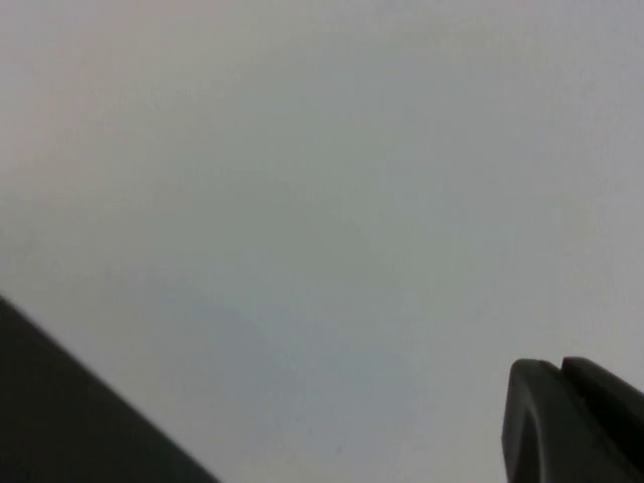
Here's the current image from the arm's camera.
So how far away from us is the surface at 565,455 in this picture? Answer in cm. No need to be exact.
8 cm.
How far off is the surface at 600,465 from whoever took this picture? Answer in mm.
77 mm.
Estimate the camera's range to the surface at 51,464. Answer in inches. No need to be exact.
18 in.
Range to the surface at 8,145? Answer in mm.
484 mm.
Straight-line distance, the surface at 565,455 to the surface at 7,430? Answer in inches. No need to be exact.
18 in.
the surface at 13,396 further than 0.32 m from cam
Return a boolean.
True
